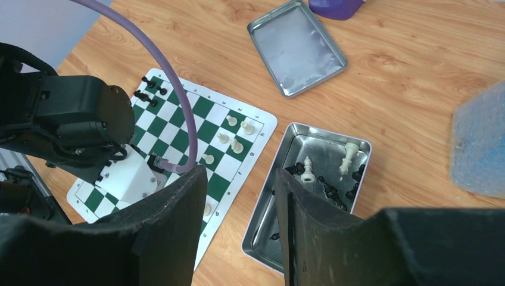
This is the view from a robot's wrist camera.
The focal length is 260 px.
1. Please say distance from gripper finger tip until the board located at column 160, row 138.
386mm
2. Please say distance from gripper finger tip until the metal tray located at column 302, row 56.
361mm
